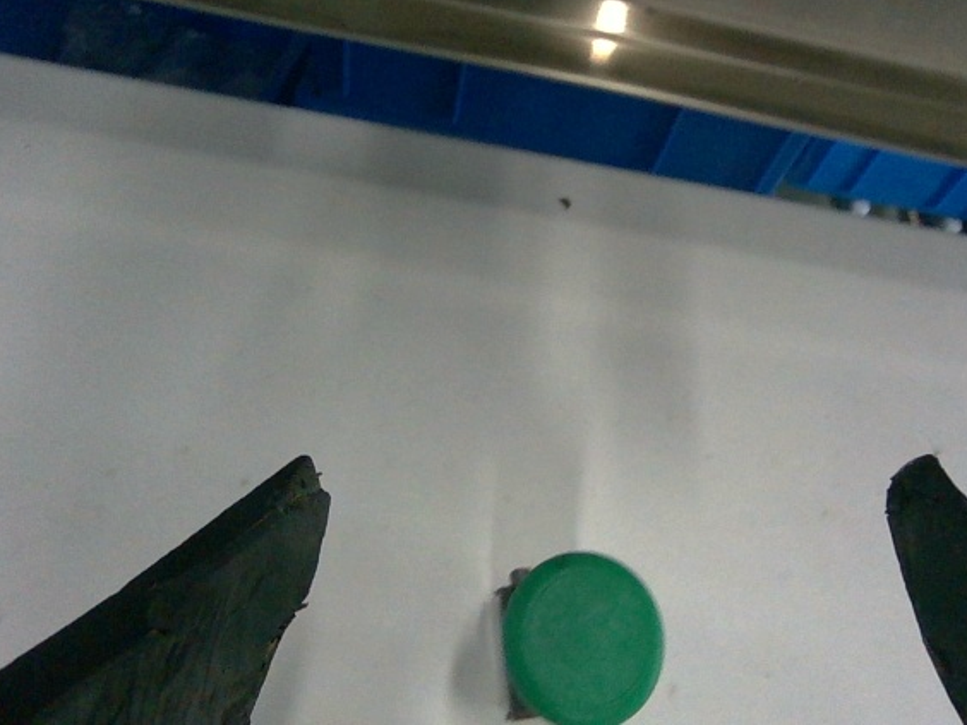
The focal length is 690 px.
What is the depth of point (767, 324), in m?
0.298
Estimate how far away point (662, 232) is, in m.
0.311
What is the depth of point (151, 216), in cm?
27.2
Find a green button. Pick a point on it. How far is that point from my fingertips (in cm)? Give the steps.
Where the fingertips would meet: at (608, 483), depth ≈ 10.1 cm
Green button: at (582, 636), depth ≈ 15.4 cm
Ahead = object depth - fingertip depth = 15.4 - 10.1 = 5.3 cm
Right of the fingertips ≈ -0.1 cm
Down from the fingertips ≈ 4.7 cm
Distance = √(ahead² + right² + down²) = √(5.3² + (-0.1)² + 4.7²) = 7.1 cm
